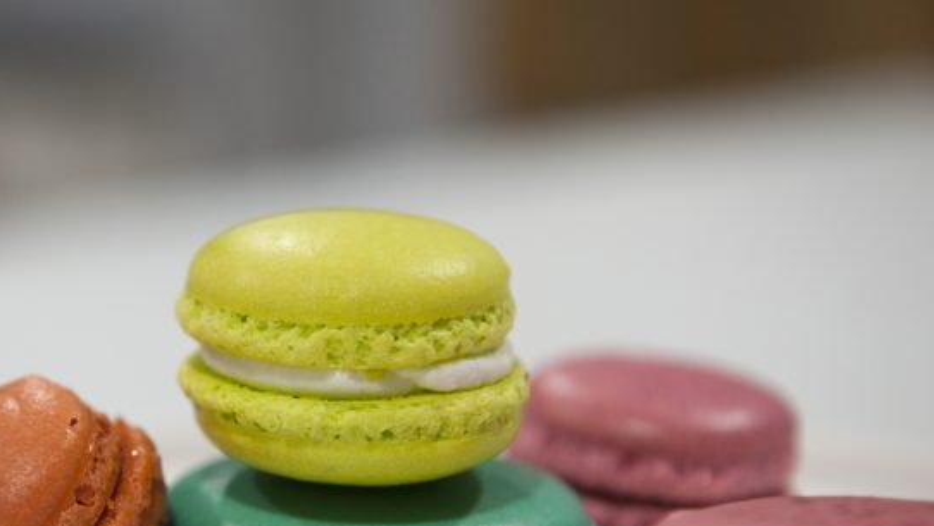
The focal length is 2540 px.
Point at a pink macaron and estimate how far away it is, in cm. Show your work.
Location: (655, 437)
Edge pixels: (521, 430), (793, 447)
Span in pixels = √((793 - 521)² + (447 - 430)²) = 273 px
Physical span ≈ 3.5 cm
Distance from the camera = focal length × physical span / span in pixels = 2540 × 3.5 / 273 = 32.6 cm
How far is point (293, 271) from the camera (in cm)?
28.6
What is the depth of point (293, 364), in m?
0.286
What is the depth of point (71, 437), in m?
0.287
